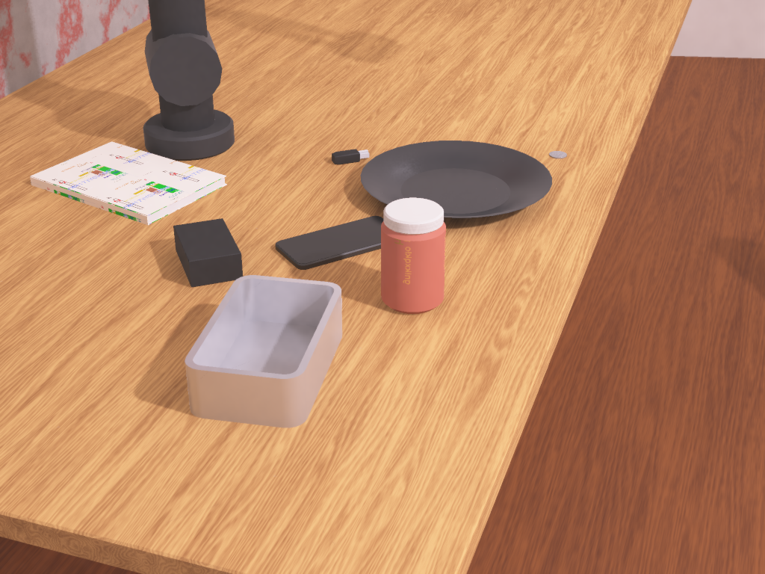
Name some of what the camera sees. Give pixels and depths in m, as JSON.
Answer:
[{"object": "plate", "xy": [459, 177], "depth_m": 1.539}, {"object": "phone", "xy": [332, 243], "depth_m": 1.358}]

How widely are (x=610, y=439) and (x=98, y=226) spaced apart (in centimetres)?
121.0

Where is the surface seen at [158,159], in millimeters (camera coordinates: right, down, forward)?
(-315, -179, 1573)

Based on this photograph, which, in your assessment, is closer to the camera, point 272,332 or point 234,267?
point 272,332

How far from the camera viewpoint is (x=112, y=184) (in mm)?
1497

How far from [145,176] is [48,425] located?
0.549m

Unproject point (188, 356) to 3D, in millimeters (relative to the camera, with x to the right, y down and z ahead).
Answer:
(-182, 65, 1053)

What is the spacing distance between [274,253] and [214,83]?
1.116ft

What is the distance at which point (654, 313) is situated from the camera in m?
2.657

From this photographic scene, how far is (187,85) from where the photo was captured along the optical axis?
5.109 feet

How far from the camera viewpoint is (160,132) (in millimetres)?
1603

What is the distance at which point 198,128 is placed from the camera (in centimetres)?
160.9

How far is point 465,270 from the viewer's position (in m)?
1.314

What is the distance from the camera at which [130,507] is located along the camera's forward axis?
37.39 inches

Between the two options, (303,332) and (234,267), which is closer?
(303,332)

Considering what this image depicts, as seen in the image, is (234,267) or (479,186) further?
(479,186)

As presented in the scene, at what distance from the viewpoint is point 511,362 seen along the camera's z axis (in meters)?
1.143

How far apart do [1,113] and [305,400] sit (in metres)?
0.976
